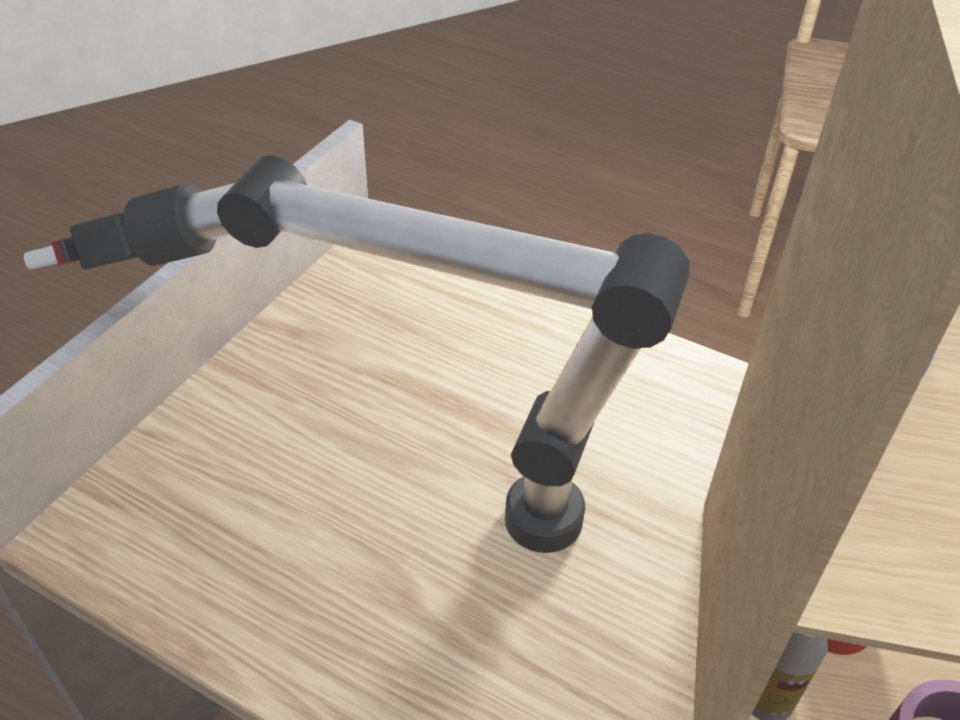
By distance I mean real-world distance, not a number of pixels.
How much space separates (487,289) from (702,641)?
0.527 metres

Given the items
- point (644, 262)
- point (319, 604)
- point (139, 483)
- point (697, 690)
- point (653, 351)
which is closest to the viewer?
point (644, 262)

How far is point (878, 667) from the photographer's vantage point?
84.4 cm

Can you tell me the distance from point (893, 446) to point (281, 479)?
59.5 centimetres

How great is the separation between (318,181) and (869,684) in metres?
0.804

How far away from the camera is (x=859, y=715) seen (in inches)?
32.01

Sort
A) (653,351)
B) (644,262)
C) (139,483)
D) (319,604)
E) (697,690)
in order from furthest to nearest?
(653,351)
(139,483)
(319,604)
(697,690)
(644,262)

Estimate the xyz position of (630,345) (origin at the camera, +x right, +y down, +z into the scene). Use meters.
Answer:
(0.111, -0.011, 0.709)

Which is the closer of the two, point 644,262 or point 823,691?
point 644,262

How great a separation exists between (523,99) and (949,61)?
2420 millimetres

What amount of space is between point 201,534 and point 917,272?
73.1 centimetres

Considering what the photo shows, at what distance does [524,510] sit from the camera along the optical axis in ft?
3.023

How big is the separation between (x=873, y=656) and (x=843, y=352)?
18.34 inches

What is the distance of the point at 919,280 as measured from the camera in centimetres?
39.7

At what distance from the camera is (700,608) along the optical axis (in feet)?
2.881

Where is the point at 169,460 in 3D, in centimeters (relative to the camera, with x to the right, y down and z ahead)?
(-32.3, 10.5, 99.9)

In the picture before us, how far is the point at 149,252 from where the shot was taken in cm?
89.6

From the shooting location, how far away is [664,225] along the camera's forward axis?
2.342 metres

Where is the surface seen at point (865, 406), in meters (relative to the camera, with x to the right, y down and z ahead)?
(0.180, 0.022, 0.447)

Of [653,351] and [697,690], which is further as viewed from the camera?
[653,351]

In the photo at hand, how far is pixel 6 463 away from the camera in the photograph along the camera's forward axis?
883 millimetres

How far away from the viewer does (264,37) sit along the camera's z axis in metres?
2.815

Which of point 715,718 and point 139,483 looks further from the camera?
point 139,483
